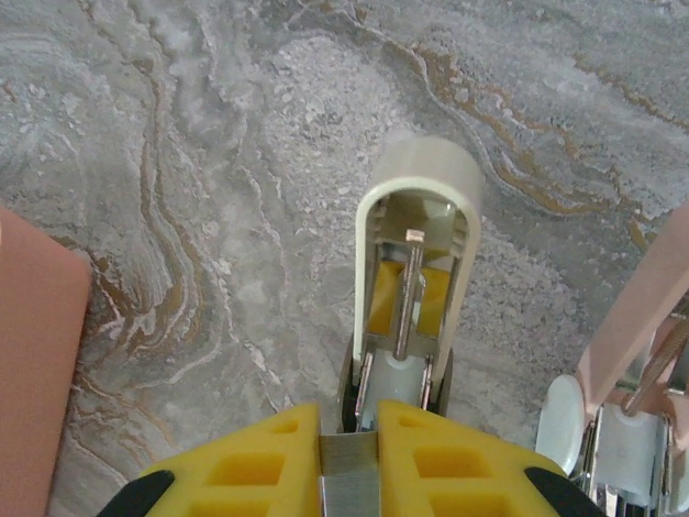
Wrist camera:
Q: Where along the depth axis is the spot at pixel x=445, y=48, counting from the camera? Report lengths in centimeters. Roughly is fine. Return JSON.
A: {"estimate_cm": 16}
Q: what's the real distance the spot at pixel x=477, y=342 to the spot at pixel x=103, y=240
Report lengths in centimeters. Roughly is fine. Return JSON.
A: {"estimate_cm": 13}
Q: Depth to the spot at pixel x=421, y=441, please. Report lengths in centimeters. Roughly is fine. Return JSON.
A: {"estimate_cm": 7}
